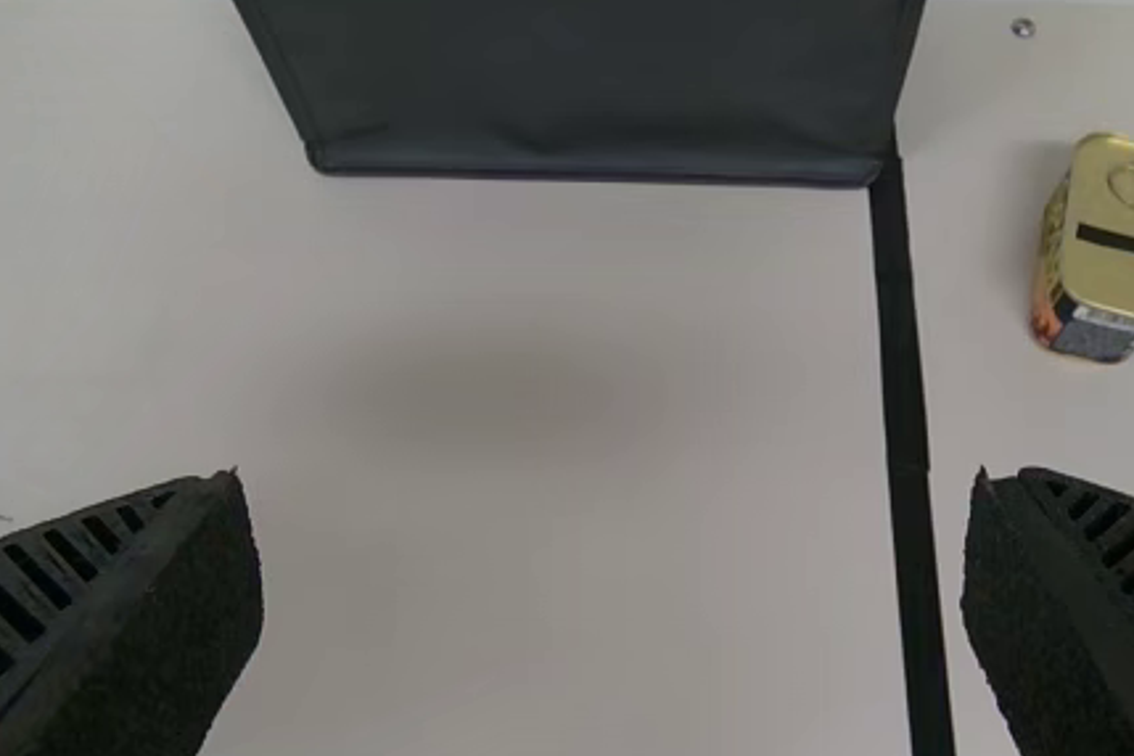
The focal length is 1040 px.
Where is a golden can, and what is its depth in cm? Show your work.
Location: (1116, 223)
Endpoints: (1099, 361), (1128, 138)
Size in pixels = √((1128 − 1099)² + (361 − 138)²) = 225 px
Real size ≈ 10.9 cm
Depth = focal length × real size ÷ size in pixels = 1040 × 10.9 ÷ 225 = 50.4 cm
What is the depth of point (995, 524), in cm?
10.7
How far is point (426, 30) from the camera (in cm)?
45.3
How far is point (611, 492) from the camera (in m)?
0.465
